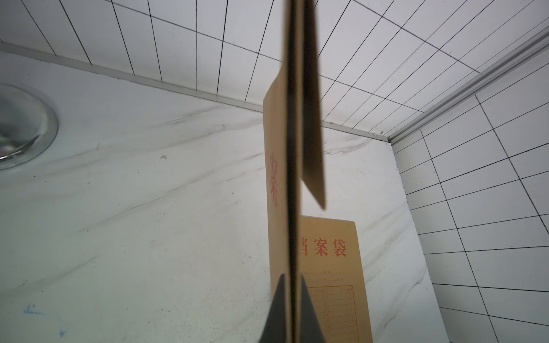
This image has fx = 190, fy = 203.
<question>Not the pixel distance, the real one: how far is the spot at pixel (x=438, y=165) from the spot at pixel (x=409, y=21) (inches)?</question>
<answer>Close to 16.5 in.</answer>
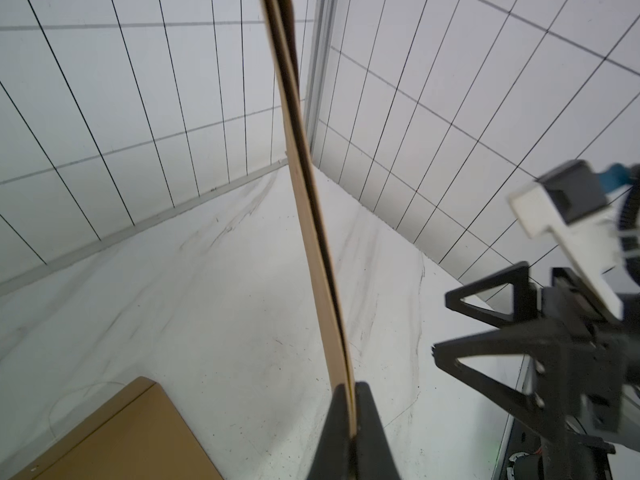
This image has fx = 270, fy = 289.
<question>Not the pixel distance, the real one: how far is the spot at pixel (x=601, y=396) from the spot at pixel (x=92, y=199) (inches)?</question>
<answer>Close to 25.9 in.</answer>
